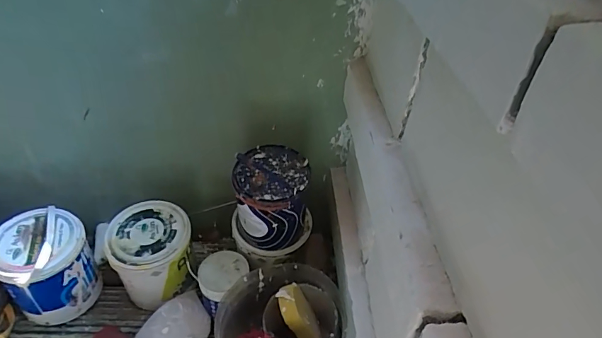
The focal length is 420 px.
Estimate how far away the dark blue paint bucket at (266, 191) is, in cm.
87.4
